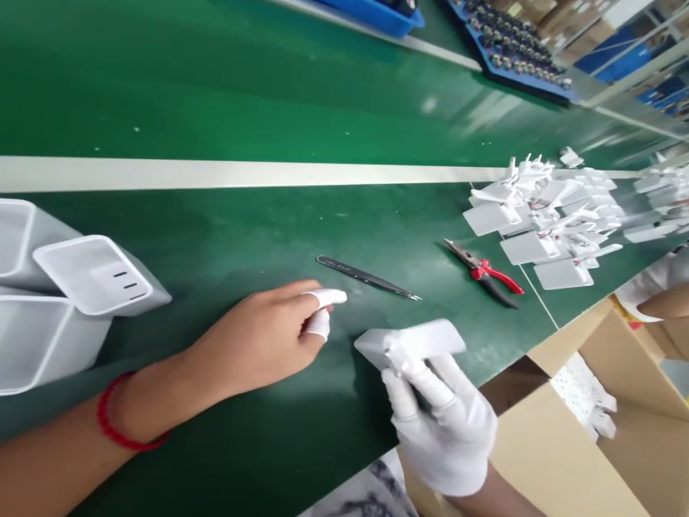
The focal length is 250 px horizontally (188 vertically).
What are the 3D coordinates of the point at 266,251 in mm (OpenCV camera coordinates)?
(-75, -8, 240)

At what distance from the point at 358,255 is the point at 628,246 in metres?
0.851

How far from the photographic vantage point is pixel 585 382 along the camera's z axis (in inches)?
29.80

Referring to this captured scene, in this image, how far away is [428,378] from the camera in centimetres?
17.7

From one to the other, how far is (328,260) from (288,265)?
0.136 ft

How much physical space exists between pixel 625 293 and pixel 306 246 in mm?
1076

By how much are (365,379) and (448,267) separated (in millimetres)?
202

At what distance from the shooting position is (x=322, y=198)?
29.3 centimetres

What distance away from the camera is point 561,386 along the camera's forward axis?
27.62 inches

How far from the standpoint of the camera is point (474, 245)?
369mm

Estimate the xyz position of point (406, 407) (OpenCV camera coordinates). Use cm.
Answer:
(4.8, 15.3, 18.4)

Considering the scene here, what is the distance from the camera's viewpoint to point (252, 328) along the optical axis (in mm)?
153

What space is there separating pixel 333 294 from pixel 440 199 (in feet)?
0.919

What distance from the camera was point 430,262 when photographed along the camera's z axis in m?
0.315

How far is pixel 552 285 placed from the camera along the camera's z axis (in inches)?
15.46

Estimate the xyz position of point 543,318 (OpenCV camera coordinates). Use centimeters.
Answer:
(30.1, 12.2, 35.7)

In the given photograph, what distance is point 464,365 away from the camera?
0.286 metres

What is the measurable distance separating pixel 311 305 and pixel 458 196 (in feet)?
1.157
